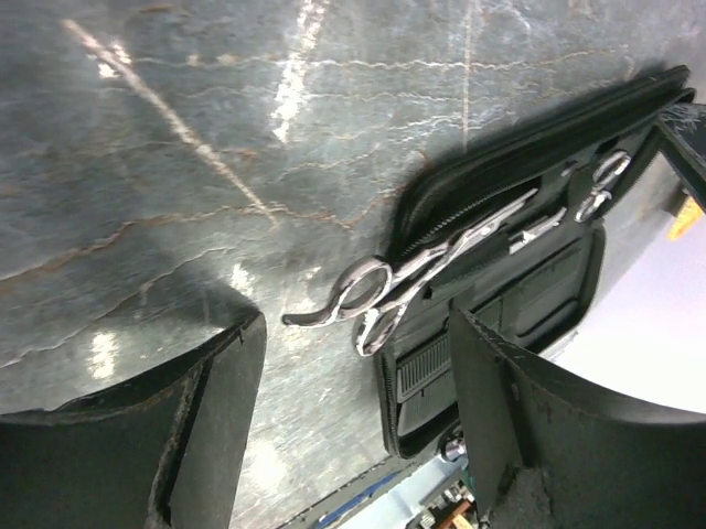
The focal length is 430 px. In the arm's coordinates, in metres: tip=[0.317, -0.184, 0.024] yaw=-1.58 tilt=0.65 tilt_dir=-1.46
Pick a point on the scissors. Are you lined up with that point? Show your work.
Scissors: at (383, 305)
Where the gripper would land if lowered vertically: (321, 284)
Gap right in the picture ≈ 0.024 m
Gap up in the picture ≈ -0.022 m
Picture right, in the arm's axes = (cos(yaw), sin(yaw)) = (cos(-1.58), sin(-1.58)) = (-0.009, -1.000)
Picture up, in the arm's axes = (-sin(yaw), cos(yaw)) = (1.000, -0.009)
Move = gap right · picture right + gap up · picture up = 0.024 · (-0.009, -1.000) + (-0.022) · (1.000, -0.009) = (-0.022, -0.024) m
New position = tip + move = (0.317, -0.184) + (-0.022, -0.024) = (0.295, -0.208) m
Distance to move = √((-0.022)² + (-0.024)²) = 0.033 m
Lined up (within 0.02 m)? 0.033 ≥ 0.02, so no
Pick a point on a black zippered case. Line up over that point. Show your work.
Black zippered case: at (533, 292)
Where the gripper would land if lowered vertically: (321, 284)
Gap right in the picture ≈ 0.160 m
Gap up in the picture ≈ -0.109 m
Picture right, in the arm's axes = (cos(yaw), sin(yaw)) = (cos(-1.58), sin(-1.58)) = (-0.009, -1.000)
Picture up, in the arm's axes = (-sin(yaw), cos(yaw)) = (1.000, -0.009)
Move = gap right · picture right + gap up · picture up = 0.160 · (-0.009, -1.000) + (-0.109) · (1.000, -0.009) = (-0.110, -0.159) m
New position = tip + move = (0.317, -0.184) + (-0.110, -0.159) = (0.207, -0.343) m
Distance to move = √((-0.110)² + (-0.159)²) = 0.193 m
Lined up to begin with (within 0.02 m)? 0.193 ≥ 0.02, so no
